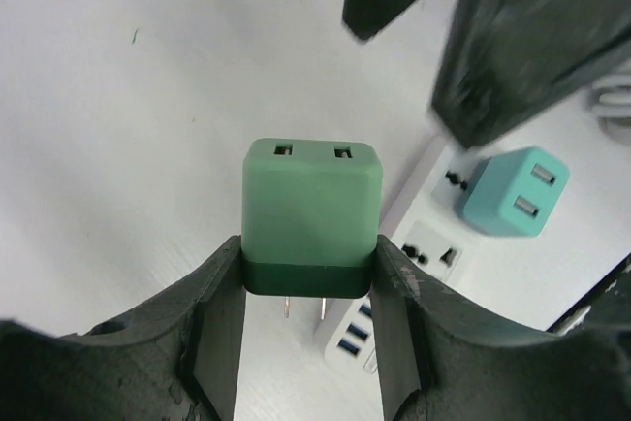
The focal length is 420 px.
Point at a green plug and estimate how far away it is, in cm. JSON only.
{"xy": [312, 180], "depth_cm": 11.5}
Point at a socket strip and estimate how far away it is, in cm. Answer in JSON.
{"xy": [421, 211], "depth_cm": 23.7}
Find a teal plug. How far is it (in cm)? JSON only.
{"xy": [518, 180], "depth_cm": 19.3}
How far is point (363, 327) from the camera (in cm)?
23.0
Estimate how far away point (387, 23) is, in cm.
14.4
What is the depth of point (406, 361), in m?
0.09
